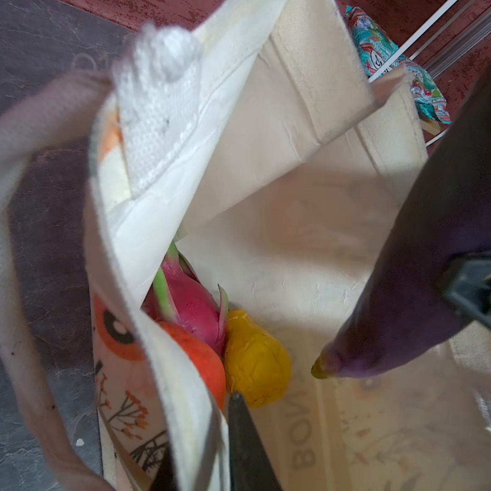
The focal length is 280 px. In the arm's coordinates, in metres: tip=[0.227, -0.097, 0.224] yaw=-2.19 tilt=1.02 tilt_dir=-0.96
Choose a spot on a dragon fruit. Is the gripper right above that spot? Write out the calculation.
Dragon fruit: pixel (190, 299)
Spot straight below the gripper: (100, 406)
Gap right in the image ≈ 0.046 m
Gap up in the image ≈ 0.078 m
Image right, in the arm's axes = (cos(yaw), sin(yaw)) = (cos(-2.19), sin(-2.19)) = (-0.580, -0.814)
Image up, in the arm's axes = (-sin(yaw), cos(yaw)) = (0.814, -0.580)
Move = gap right * image right + gap up * image up = 0.046 * (-0.580, -0.814) + 0.078 * (0.814, -0.580) = (0.037, -0.083) m
New position = tip + move = (0.227, -0.097) + (0.037, -0.083) = (0.264, -0.180) m
Length of the move = sqrt(0.037^2 + (-0.083)^2) = 0.091 m
Lined up (within 0.02 m)? 0.091 >= 0.02, so no
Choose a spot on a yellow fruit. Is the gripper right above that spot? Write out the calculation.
Yellow fruit: pixel (255, 368)
Spot straight below the gripper: (100, 406)
Gap right in the image ≈ 0.108 m
Gap up in the image ≈ 0.026 m
Image right, in the arm's axes = (cos(yaw), sin(yaw)) = (cos(-2.19), sin(-2.19)) = (-0.580, -0.814)
Image up, in the arm's axes = (-sin(yaw), cos(yaw)) = (0.814, -0.580)
Move = gap right * image right + gap up * image up = 0.108 * (-0.580, -0.814) + 0.026 * (0.814, -0.580) = (-0.041, -0.103) m
New position = tip + move = (0.227, -0.097) + (-0.041, -0.103) = (0.186, -0.200) m
Length of the move = sqrt((-0.041)^2 + (-0.103)^2) = 0.111 m
Lined up (within 0.02 m)? 0.111 >= 0.02, so no
